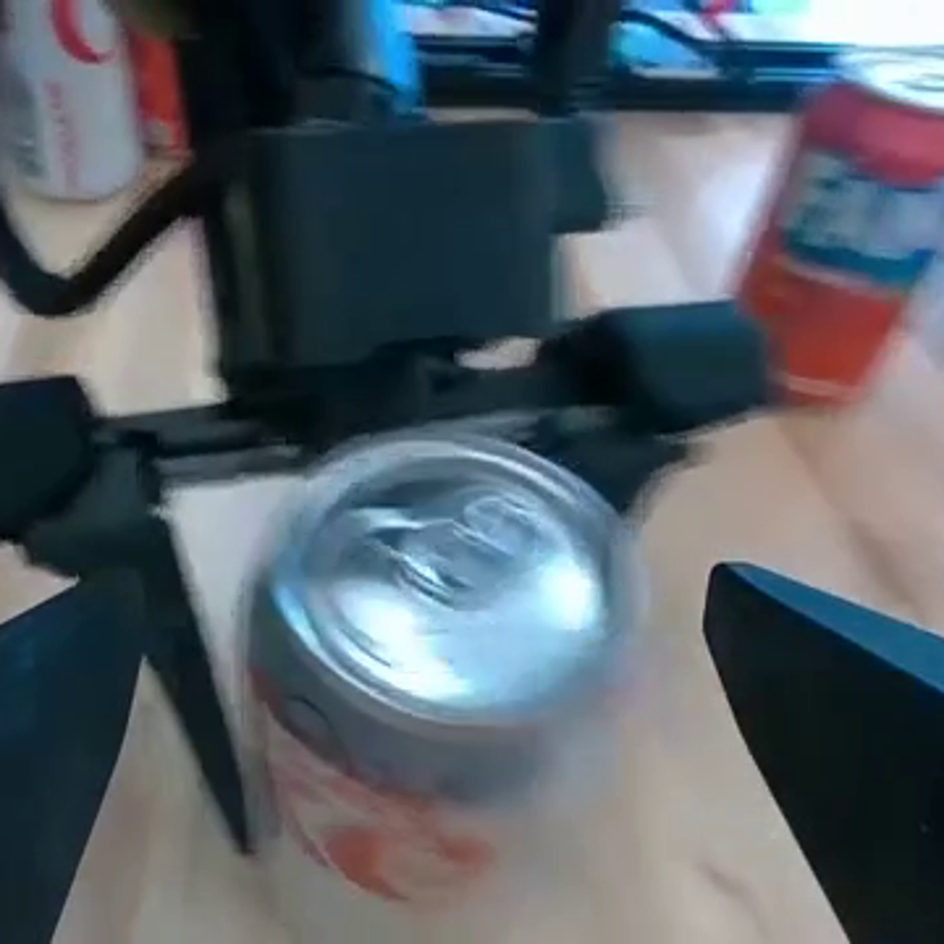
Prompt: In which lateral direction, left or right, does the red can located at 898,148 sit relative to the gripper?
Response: right

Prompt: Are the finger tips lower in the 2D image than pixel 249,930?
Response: no

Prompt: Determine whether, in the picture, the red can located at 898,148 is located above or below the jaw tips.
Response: above

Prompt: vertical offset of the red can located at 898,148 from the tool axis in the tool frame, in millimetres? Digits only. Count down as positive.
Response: -57

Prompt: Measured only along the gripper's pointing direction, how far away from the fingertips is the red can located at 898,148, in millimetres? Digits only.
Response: 188

